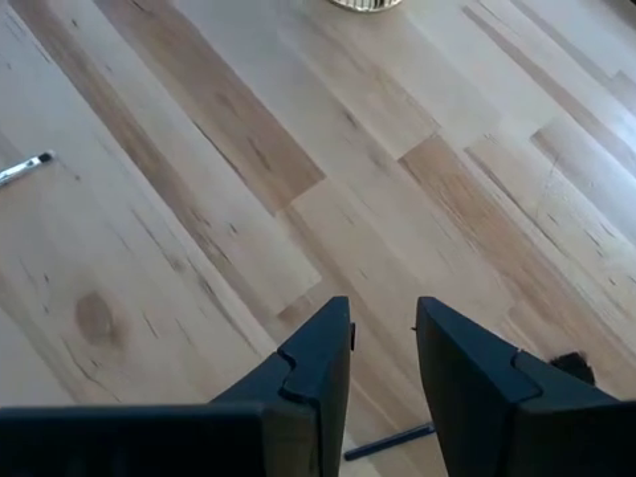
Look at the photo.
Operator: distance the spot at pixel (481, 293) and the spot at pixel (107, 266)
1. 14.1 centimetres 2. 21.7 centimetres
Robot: 2
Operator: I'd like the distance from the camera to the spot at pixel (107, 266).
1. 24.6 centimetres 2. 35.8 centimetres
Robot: 1
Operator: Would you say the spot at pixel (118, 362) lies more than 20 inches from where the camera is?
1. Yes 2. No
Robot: 2
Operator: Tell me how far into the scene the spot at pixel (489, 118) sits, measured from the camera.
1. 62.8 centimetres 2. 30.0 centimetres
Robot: 2
